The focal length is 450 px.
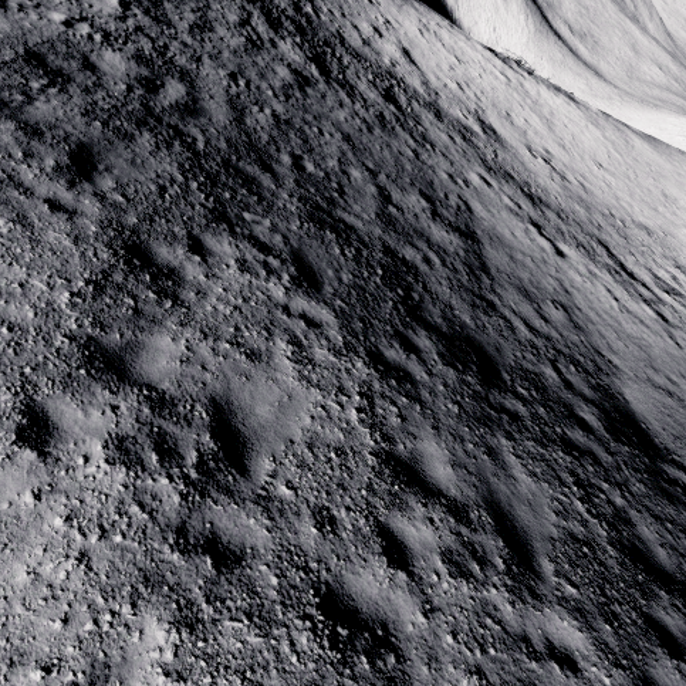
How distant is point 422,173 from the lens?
16362 millimetres

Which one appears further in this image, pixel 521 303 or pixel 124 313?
pixel 521 303

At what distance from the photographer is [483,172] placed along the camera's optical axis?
66.3 feet

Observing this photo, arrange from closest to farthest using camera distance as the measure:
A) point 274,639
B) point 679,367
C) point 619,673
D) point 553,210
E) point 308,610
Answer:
point 274,639, point 308,610, point 619,673, point 679,367, point 553,210

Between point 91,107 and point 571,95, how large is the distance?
37128 mm

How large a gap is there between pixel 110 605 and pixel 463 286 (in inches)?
394

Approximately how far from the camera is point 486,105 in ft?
87.7

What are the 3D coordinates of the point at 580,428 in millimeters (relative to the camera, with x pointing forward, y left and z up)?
(8901, -4889, -1757)

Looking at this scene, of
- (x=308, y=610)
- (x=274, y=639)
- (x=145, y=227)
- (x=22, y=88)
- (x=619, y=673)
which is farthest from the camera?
(x=22, y=88)

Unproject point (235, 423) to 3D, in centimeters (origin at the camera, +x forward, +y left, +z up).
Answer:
(584, 135, -104)

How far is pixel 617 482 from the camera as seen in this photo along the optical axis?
7.96m

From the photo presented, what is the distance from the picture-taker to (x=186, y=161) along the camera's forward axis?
389 inches

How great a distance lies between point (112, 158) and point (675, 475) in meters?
12.8

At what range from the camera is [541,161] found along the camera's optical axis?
25.1m

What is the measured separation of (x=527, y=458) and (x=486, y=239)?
934 centimetres

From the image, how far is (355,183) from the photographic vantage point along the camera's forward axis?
43.0 ft

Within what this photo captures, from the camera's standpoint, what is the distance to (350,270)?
9.72 meters

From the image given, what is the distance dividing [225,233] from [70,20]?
7538mm

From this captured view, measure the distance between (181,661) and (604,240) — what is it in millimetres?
23127

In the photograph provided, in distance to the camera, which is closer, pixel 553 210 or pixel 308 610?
pixel 308 610

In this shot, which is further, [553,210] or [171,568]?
[553,210]

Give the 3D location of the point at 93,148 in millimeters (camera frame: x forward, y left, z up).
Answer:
(8774, 4456, 3475)

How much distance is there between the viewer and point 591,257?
18.6 meters
